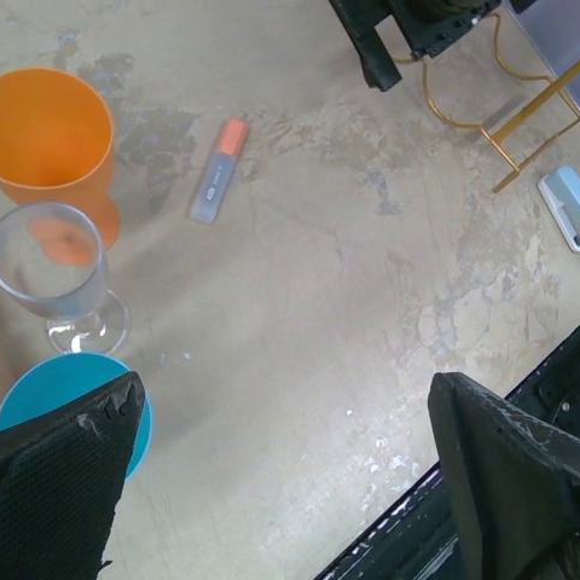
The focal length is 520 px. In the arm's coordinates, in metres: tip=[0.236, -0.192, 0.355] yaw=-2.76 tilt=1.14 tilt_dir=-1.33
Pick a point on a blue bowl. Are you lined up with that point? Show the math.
Blue bowl: at (65, 375)
Spot straight below the gripper: (198, 428)
Offset right in the picture ≈ -0.090 m
Offset up in the picture ≈ 0.023 m
Picture right, in the arm's axes = (cos(yaw), sin(yaw)) = (cos(-2.76), sin(-2.76)) = (-0.928, -0.372)
Picture up, in the arm's axes = (-sin(yaw), cos(yaw)) = (0.372, -0.928)
Move = offset right · picture right + offset up · picture up = -0.090 · (-0.928, -0.372) + 0.023 · (0.372, -0.928) = (0.092, 0.012) m
Goal = tip + move = (0.236, -0.192) + (0.092, 0.012) = (0.328, -0.180) m
Distance to move = √(0.092² + 0.012²) = 0.093 m
Lined up (within 0.02 m)? 0.093 ≥ 0.02, so no
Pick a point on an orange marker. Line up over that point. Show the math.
Orange marker: at (204, 210)
Spot straight below the gripper: (198, 428)
Offset right in the picture ≈ -0.009 m
Offset up in the picture ≈ 0.203 m
Picture right, in the arm's axes = (cos(yaw), sin(yaw)) = (cos(-2.76), sin(-2.76)) = (-0.928, -0.372)
Picture up, in the arm's axes = (-sin(yaw), cos(yaw)) = (0.372, -0.928)
Move = offset right · picture right + offset up · picture up = -0.009 · (-0.928, -0.372) + 0.203 · (0.372, -0.928) = (0.084, -0.185) m
Goal = tip + move = (0.236, -0.192) + (0.084, -0.185) = (0.320, -0.377) m
Distance to move = √(0.084² + (-0.185)²) = 0.203 m
Lined up already (within 0.02 m)? 0.203 ≥ 0.02, so no
